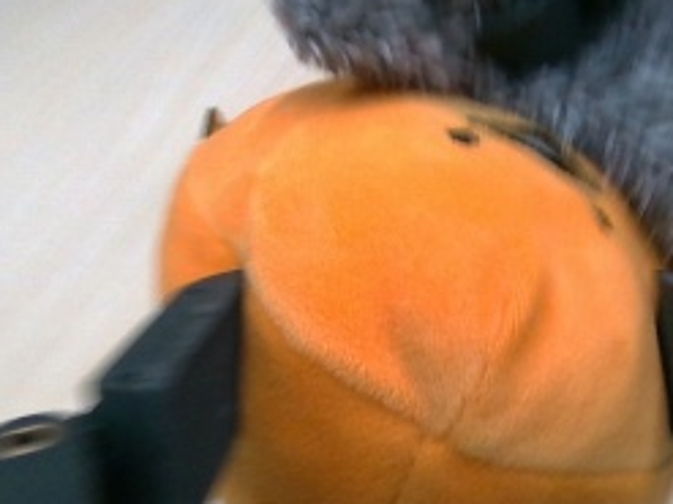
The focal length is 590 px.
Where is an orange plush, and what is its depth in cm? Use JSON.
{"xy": [456, 459], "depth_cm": 7.4}
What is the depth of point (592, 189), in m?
0.11
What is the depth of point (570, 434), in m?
0.08
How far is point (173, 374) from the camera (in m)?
0.06
